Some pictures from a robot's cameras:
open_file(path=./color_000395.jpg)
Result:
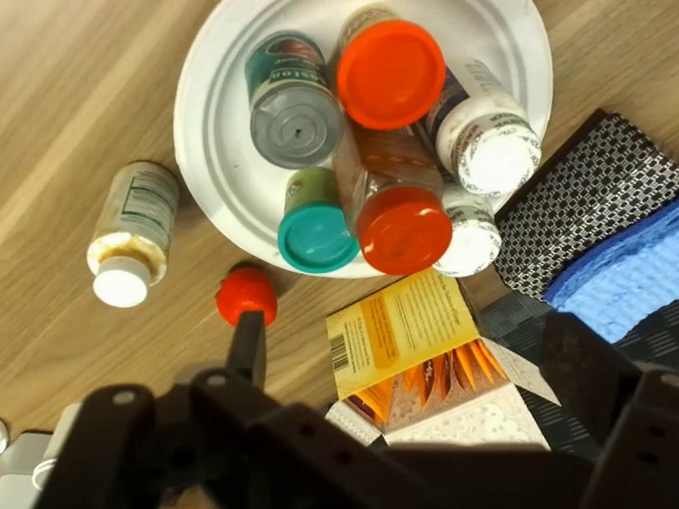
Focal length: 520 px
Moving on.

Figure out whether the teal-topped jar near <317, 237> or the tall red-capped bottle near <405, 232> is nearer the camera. tall red-capped bottle
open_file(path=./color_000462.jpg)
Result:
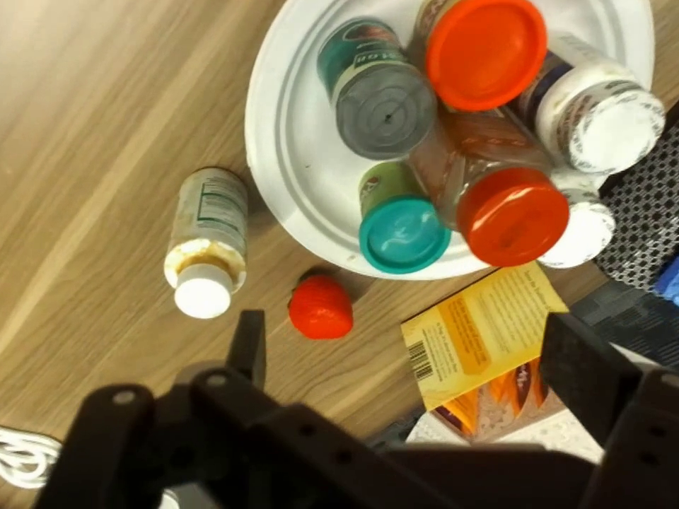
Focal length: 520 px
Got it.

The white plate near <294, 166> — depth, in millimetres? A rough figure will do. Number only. 301
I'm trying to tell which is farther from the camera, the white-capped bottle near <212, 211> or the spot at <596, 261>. spot at <596, 261>
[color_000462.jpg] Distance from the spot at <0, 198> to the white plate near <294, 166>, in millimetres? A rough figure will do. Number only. 181
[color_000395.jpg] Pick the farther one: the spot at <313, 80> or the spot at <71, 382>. spot at <71, 382>
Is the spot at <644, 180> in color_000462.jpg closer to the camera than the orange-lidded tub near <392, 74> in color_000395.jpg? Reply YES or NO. NO
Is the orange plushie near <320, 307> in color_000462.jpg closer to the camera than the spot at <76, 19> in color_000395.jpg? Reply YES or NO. NO
